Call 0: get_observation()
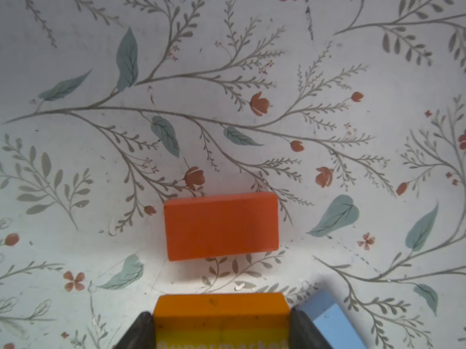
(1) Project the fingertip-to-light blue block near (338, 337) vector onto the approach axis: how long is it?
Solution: About 2.2cm.
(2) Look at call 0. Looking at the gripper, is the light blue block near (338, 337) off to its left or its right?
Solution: Right.
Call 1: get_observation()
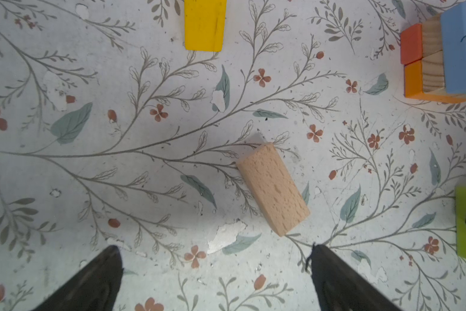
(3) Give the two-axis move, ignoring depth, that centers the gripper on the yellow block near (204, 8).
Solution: Left 0.8cm, then up 10.3cm.
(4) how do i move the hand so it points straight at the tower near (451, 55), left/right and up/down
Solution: Right 17.9cm, then up 7.4cm.
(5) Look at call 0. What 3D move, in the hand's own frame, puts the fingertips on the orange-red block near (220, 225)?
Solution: Left 0.0cm, then up 2.1cm, then forward 3.8cm.
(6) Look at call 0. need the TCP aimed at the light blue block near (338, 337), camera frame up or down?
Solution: Down.
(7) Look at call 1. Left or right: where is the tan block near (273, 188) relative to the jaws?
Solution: Right.
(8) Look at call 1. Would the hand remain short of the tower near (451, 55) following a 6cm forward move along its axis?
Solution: Yes.
